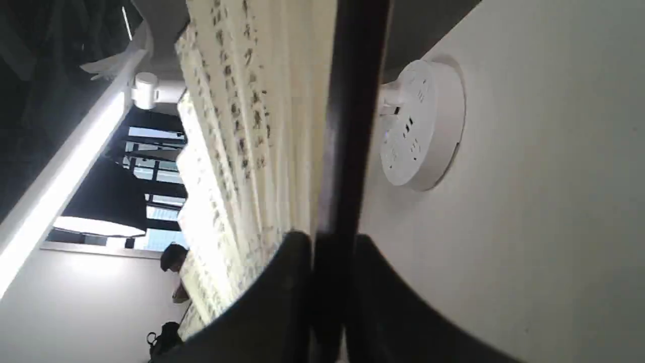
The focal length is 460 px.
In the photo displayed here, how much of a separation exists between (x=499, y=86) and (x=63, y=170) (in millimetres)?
354

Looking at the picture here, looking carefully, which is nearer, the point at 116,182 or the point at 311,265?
the point at 311,265

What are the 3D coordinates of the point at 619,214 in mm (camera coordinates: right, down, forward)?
(173, 34, 271)

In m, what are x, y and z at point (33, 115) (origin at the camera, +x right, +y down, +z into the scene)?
(-3.096, -0.432, 4.879)

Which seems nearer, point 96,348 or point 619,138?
point 619,138

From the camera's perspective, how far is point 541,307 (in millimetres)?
324

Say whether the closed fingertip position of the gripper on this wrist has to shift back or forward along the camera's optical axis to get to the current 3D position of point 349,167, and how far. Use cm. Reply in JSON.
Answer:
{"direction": "back", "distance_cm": 2.9}

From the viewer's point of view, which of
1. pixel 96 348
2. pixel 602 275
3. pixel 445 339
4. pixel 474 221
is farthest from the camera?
pixel 96 348

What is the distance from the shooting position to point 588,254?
0.290 m

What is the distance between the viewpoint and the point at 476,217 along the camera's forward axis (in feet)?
1.351

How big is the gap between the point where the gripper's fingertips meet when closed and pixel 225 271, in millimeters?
127

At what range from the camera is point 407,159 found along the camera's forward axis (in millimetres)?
498

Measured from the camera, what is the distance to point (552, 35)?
352mm

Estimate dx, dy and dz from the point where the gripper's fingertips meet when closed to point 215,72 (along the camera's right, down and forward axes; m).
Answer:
(-0.051, -0.069, 0.092)

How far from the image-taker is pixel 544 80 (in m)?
0.354

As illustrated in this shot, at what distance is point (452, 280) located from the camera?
43.6cm

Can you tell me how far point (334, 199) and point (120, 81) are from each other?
36.4cm

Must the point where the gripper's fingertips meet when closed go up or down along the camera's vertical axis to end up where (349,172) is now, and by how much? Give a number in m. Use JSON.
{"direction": "up", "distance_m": 0.026}

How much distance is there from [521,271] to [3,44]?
16.561ft

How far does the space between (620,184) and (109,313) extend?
3926 mm

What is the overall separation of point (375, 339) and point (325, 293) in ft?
0.112

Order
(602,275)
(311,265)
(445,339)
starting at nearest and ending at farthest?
(445,339), (311,265), (602,275)

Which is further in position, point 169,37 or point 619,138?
point 169,37

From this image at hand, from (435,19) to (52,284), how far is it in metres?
3.429

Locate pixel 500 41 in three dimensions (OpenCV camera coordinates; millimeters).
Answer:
(158, -105, 418)

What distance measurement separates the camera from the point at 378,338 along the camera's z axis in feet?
0.224

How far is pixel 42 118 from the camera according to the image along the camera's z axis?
5.019 metres
